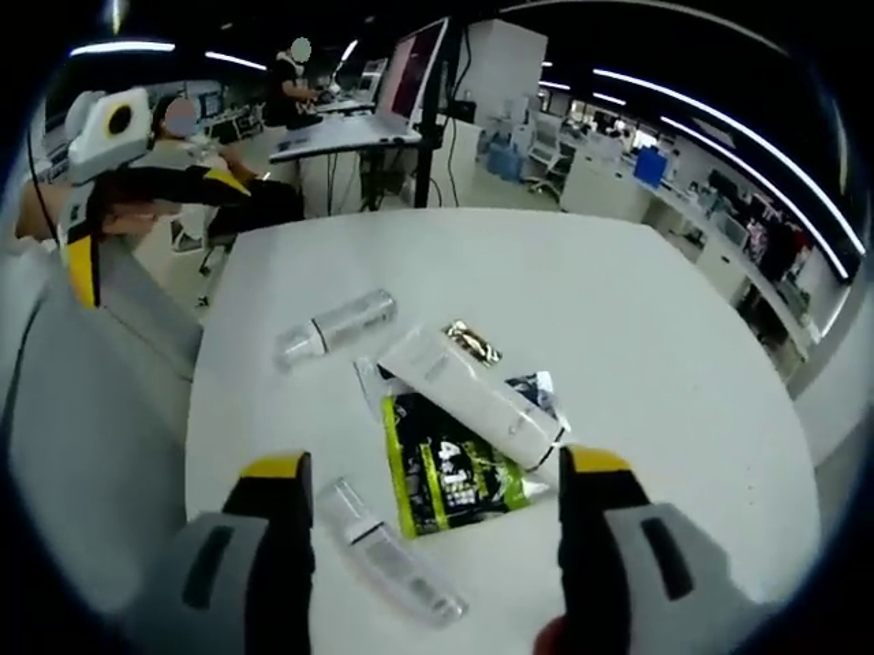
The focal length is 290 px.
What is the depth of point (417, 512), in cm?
17.1
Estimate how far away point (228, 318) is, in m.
0.271
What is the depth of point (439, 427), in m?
0.220
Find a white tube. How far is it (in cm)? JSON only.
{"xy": [426, 360], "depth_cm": 23.4}
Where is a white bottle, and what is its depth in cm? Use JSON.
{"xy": [335, 328], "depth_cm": 24.7}
